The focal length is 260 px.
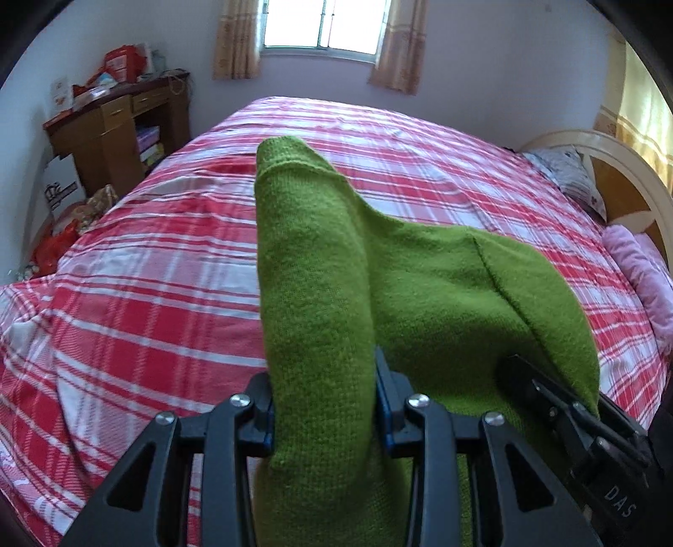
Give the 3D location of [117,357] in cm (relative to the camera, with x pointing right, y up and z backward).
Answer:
(-18.0, -6.1, -15.9)

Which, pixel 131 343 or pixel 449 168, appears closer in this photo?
pixel 131 343

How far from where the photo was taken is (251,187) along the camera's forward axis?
345 millimetres

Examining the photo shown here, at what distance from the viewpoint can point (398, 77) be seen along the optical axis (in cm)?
143.4

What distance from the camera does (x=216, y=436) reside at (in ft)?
0.200

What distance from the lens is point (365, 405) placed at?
0.266ft

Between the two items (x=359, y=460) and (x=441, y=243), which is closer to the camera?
(x=359, y=460)

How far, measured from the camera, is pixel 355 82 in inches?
62.68

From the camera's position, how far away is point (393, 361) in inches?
4.79

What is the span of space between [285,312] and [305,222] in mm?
44

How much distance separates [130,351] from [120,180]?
1570 millimetres

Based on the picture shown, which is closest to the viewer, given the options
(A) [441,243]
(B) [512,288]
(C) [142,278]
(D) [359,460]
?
(D) [359,460]

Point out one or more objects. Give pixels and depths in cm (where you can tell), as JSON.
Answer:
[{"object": "pink blanket", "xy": [643, 269]}, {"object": "headboard", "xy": [622, 168]}, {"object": "wooden desk", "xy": [109, 126]}, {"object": "small green knitted garment", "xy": [320, 303], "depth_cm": 9.5}]

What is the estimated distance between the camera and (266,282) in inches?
4.13

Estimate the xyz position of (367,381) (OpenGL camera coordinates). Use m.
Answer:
(0.014, -0.034, -0.086)

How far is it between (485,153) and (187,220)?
1.160 meters

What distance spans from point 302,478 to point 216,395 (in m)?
0.117

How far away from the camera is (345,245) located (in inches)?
4.56
